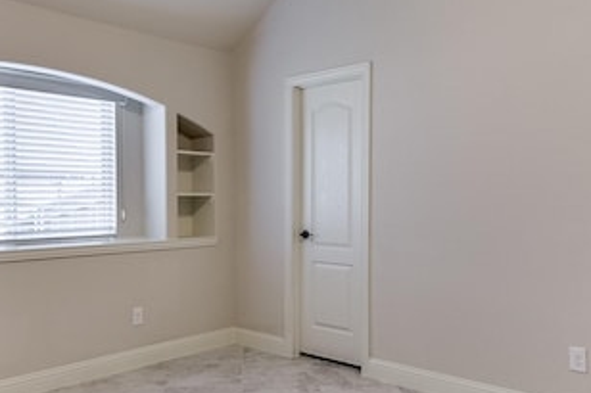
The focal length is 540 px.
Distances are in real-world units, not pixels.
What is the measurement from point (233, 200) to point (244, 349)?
1.25 m

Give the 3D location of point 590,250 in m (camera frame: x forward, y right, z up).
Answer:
(2.92, 1.52, -0.28)

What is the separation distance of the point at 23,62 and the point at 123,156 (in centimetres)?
111

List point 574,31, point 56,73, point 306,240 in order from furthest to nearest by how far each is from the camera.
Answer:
point 306,240 > point 56,73 > point 574,31

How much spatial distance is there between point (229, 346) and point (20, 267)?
1883 mm

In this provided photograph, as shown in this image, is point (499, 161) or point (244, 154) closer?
point (499, 161)

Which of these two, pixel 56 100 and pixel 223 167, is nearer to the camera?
pixel 56 100

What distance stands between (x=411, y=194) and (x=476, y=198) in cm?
42

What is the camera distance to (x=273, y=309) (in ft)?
14.4

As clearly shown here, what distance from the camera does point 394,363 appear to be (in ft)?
12.0

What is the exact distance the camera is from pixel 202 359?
13.6 feet

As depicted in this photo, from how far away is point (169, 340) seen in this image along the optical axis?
164 inches

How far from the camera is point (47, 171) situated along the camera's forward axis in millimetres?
3813

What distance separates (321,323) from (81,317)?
175 cm

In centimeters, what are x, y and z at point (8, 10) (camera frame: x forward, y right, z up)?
(327, -180, 116)

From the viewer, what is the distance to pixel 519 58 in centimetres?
313

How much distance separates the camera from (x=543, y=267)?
307 cm

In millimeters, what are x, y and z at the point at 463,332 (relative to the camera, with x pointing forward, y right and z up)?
(3350, 1006, -827)

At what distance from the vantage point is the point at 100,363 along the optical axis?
3689mm

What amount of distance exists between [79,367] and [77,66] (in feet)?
6.75

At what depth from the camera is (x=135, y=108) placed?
429cm

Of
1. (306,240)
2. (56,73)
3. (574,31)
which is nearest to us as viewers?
(574,31)

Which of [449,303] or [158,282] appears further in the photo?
[158,282]
